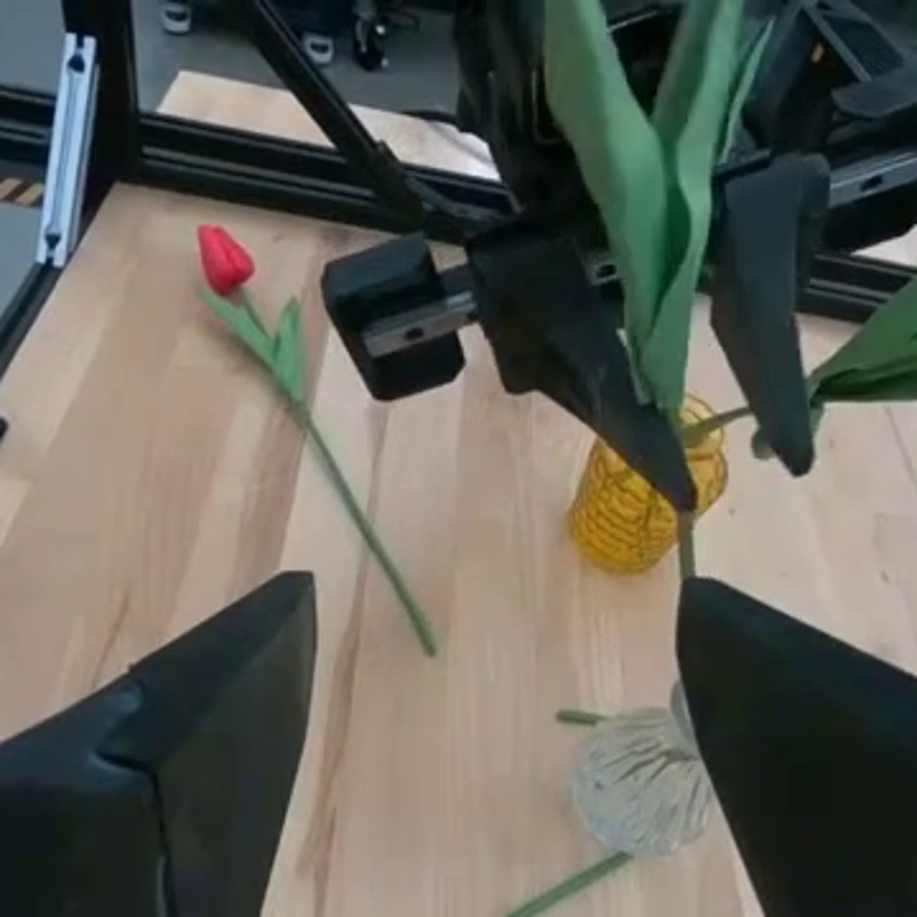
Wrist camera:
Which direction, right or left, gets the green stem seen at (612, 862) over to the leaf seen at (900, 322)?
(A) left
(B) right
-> (B) right
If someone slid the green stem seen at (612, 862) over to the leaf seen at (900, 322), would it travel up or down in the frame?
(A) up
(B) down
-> (A) up
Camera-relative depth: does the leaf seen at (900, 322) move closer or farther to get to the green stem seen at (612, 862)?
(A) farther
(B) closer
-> (A) farther
